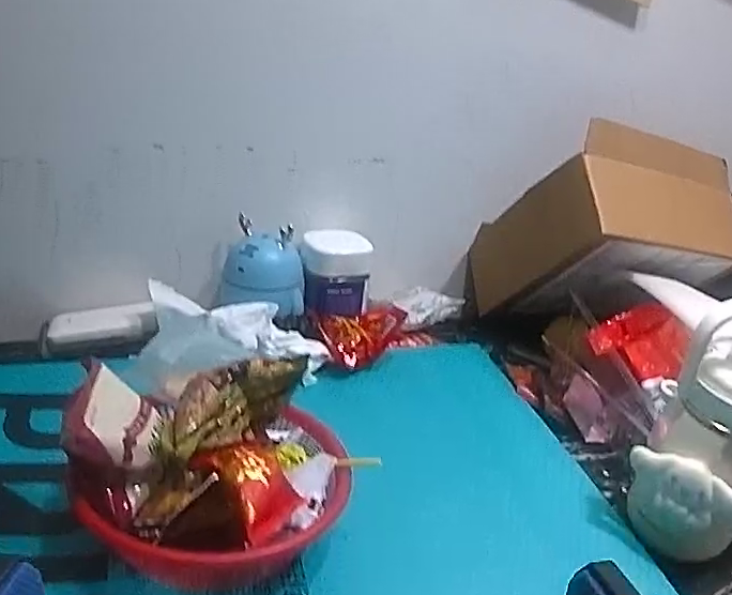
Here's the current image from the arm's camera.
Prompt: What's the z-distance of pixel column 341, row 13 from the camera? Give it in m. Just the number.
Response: 0.631

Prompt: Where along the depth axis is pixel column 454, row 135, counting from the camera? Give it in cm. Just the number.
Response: 72.4

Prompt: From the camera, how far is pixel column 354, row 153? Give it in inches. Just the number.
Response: 27.4

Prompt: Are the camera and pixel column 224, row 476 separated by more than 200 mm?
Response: Yes

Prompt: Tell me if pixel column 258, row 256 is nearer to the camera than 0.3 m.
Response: No

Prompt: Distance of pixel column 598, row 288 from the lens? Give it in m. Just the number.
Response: 0.668

